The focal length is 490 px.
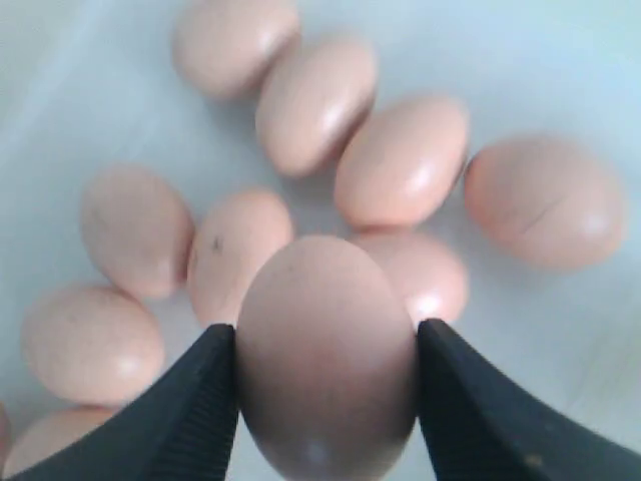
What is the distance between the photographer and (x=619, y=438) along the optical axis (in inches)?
7.72

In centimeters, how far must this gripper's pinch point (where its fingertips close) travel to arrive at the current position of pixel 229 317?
7.1

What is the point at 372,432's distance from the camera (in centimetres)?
9.5

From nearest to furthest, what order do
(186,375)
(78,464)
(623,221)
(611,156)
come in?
1. (78,464)
2. (186,375)
3. (623,221)
4. (611,156)

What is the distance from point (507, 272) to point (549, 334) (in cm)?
3.0

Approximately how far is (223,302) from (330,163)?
70mm

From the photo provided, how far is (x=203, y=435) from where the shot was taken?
8.9 centimetres

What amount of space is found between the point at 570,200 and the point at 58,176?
0.23 m

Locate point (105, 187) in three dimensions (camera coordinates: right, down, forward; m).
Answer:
(-0.086, -0.014, 0.200)

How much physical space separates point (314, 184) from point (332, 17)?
8.8 centimetres

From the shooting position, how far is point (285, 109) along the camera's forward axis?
0.19 m

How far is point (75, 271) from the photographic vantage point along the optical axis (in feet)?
0.79

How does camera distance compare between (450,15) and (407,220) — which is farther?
(450,15)

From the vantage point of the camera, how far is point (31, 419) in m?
0.23

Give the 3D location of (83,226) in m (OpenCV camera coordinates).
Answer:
(-0.092, 0.002, 0.195)

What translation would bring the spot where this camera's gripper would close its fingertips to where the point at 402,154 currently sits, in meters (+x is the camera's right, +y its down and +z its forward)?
(0.029, -0.058, 0.062)

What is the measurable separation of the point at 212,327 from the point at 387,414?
0.143 ft

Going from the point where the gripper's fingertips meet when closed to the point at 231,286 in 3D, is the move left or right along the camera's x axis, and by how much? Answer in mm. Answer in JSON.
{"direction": "left", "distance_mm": 33}

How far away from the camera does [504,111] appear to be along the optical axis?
9.14 inches

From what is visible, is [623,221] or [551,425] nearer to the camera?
[551,425]

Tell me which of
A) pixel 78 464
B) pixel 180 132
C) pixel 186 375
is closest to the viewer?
pixel 78 464

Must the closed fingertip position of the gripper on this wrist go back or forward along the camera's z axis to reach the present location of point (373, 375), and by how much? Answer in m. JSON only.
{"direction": "back", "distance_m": 0.024}

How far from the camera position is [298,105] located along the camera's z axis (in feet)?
0.63

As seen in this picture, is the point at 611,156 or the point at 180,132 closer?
the point at 611,156

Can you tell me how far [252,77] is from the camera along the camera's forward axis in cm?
20.5

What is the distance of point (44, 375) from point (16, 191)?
11.6 cm

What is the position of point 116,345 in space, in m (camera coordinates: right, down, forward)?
(-0.076, 0.046, 0.187)
